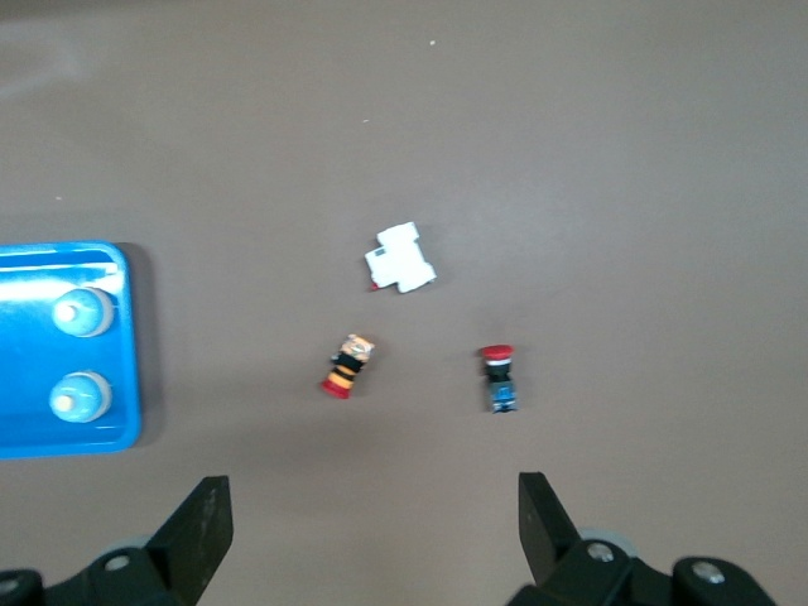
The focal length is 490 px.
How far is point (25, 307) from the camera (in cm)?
62.5
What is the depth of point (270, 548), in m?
0.64
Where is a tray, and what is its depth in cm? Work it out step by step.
Pixel: (41, 274)
Endpoints: (70, 243), (70, 453)
Size in the image = 453 − 243 = 210 px
True size ≈ 26.2 cm
Depth = focal length × true size ÷ size in the image = 490 × 26.2 ÷ 210 = 61.1 cm
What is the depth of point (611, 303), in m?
0.62
